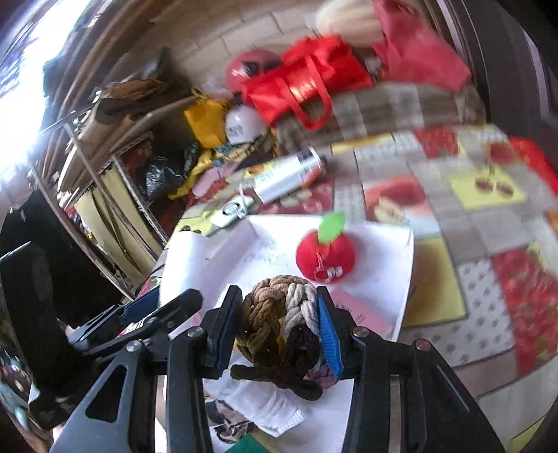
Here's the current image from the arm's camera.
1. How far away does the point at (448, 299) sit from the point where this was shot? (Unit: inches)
The point at (448, 299) has a depth from the camera of 6.5 in.
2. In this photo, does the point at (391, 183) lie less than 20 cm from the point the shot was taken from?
Nope.
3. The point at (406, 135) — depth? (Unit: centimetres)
In camera coordinates, the point at (406, 135) has a depth of 40.9 cm.
